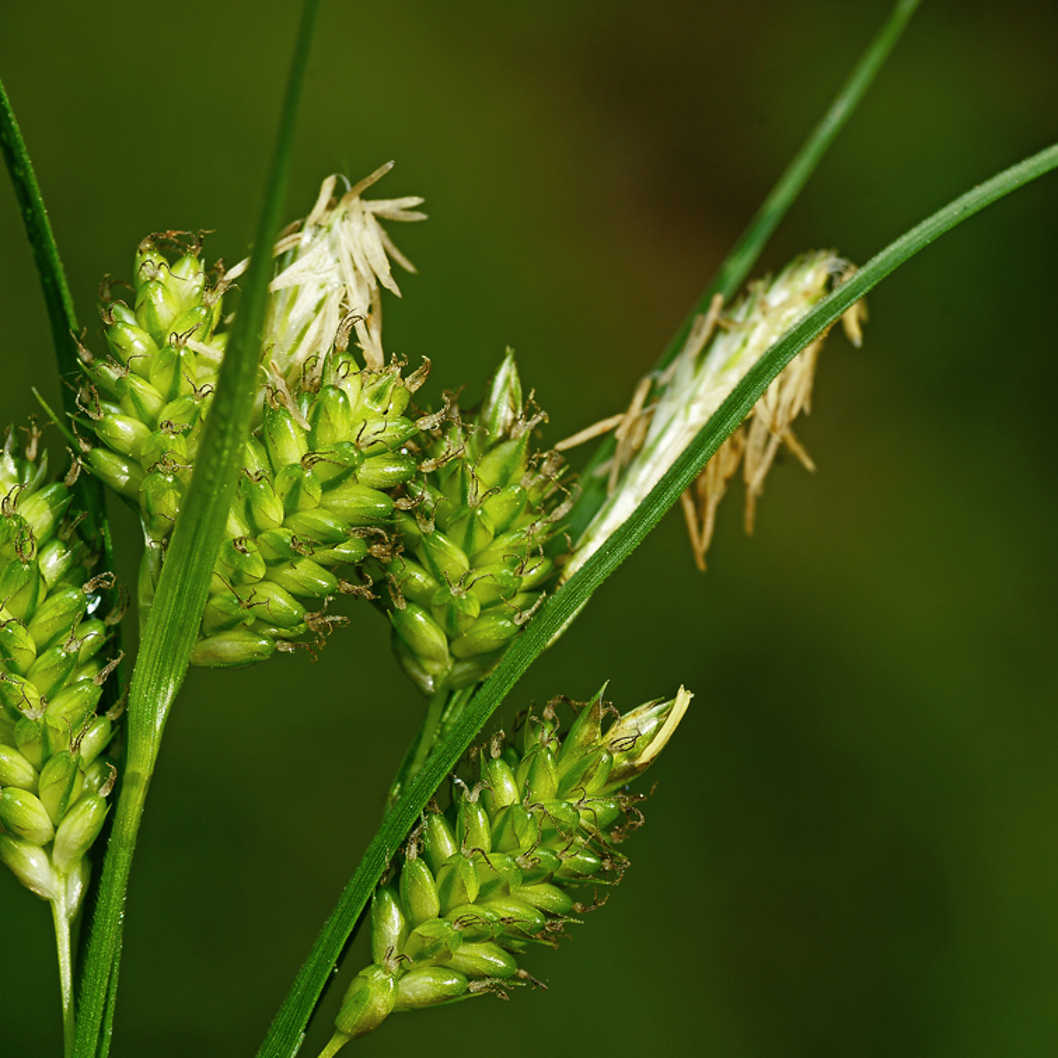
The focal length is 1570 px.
Looking through the camera, the carex pallescens specimen at (25, 669) is about 5 cm away.
